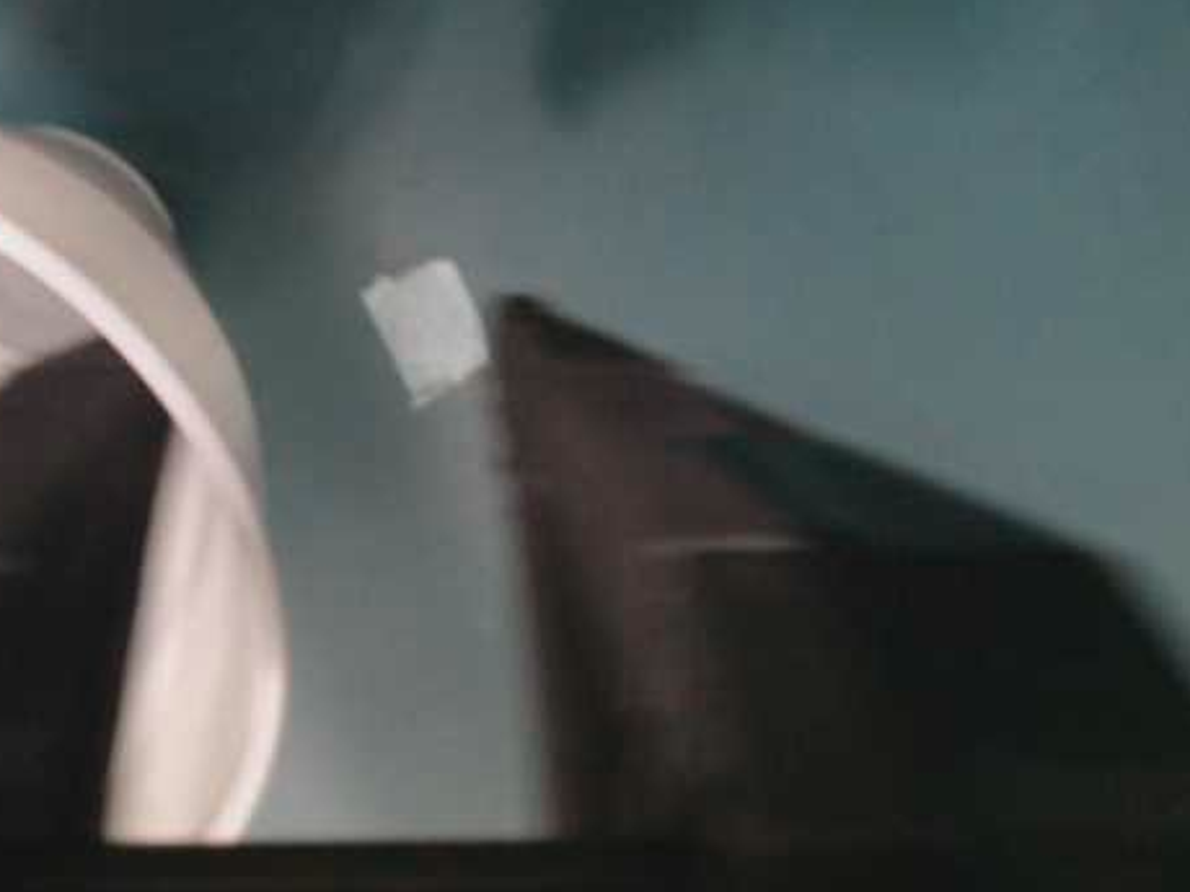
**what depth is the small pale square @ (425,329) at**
The distance from the camera to the small pale square @ (425,329) is 20.1 centimeters.

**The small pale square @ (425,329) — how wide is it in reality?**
The width of the small pale square @ (425,329) is 1.3 centimeters.

